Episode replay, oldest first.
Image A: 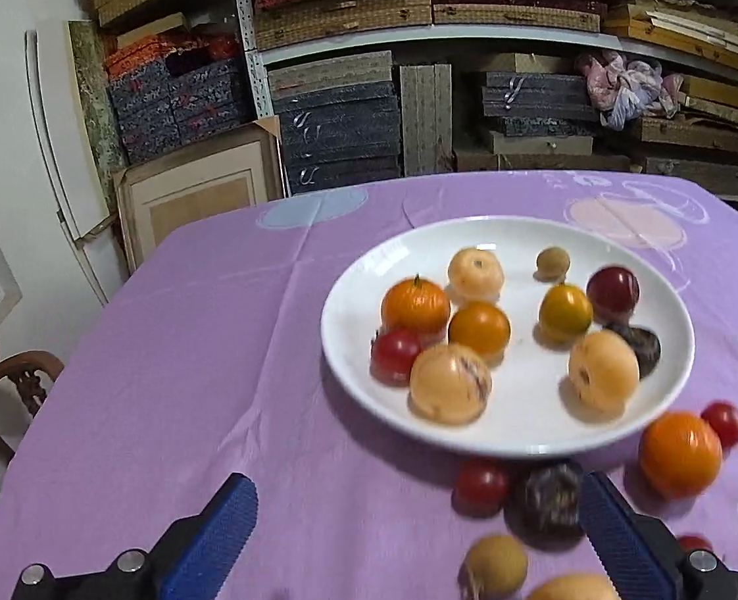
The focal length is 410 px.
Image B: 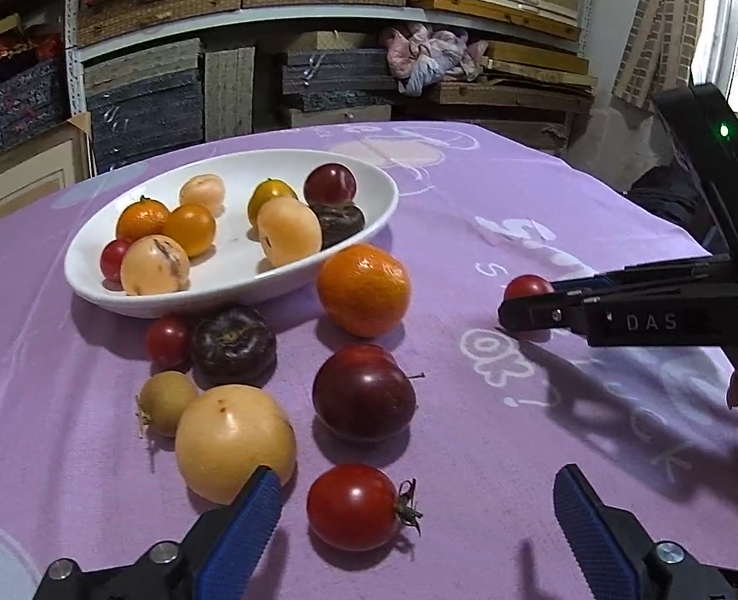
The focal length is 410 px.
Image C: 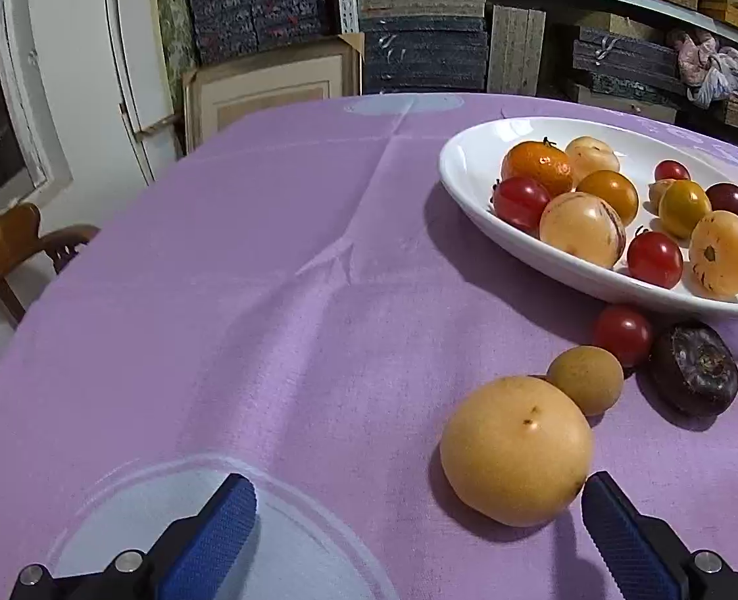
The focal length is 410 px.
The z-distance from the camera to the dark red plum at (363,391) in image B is 14 cm.
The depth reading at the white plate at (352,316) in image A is 29 cm.
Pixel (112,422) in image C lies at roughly 16 cm from the camera.
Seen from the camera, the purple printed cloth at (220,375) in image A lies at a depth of 30 cm.
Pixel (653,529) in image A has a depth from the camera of 6 cm.
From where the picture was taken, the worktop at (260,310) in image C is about 21 cm away.
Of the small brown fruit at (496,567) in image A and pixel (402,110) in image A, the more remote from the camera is pixel (402,110) in image A.
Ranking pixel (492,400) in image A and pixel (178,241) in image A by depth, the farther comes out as pixel (178,241) in image A.
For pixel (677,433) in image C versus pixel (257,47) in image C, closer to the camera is pixel (677,433) in image C.
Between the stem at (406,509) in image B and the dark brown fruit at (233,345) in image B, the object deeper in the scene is the dark brown fruit.
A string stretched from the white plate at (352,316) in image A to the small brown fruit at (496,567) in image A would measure 20 cm.
